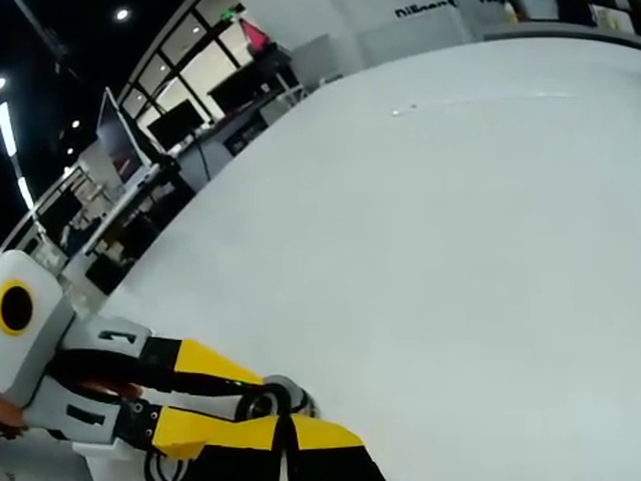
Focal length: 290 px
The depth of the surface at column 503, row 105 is 29.2 centimeters.
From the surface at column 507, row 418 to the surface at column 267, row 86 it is 259.4 centimeters.
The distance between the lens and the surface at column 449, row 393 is 11.3 centimeters.
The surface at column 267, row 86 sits 222.0 centimeters from the camera.
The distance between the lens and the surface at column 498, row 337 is 12.1 centimeters.
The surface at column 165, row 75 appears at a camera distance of 315.4 centimeters.
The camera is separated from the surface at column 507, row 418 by 9.0 centimeters.
